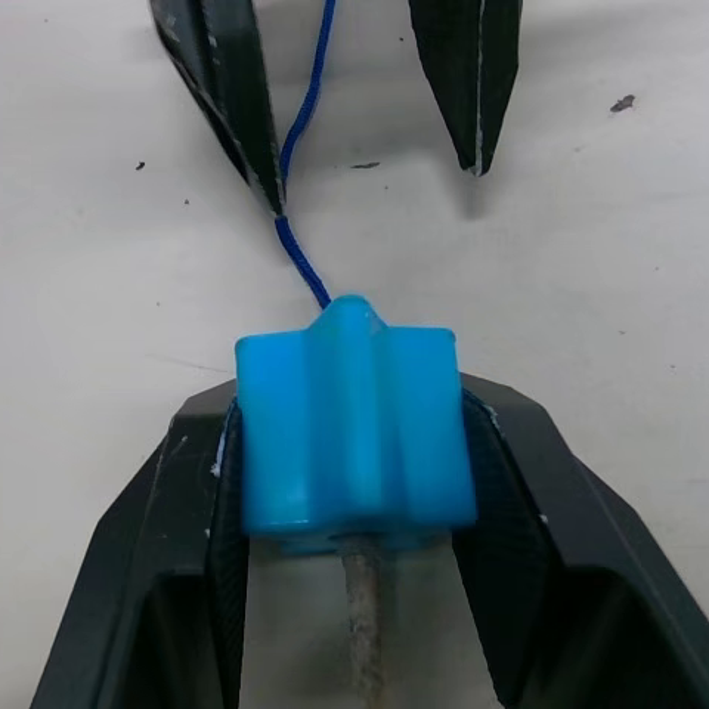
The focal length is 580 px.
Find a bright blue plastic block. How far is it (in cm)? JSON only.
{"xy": [350, 399], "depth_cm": 7.4}
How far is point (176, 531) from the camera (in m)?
0.061
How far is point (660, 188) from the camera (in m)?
0.121
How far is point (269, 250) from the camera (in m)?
0.120
